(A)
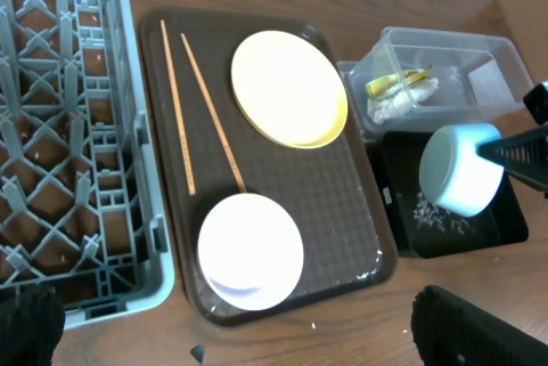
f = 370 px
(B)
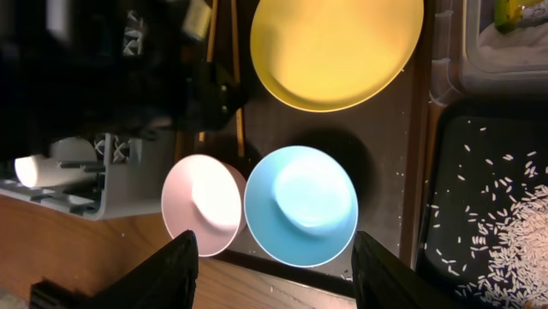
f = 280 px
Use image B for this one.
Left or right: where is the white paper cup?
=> left
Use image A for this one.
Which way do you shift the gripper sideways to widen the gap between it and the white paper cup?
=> left
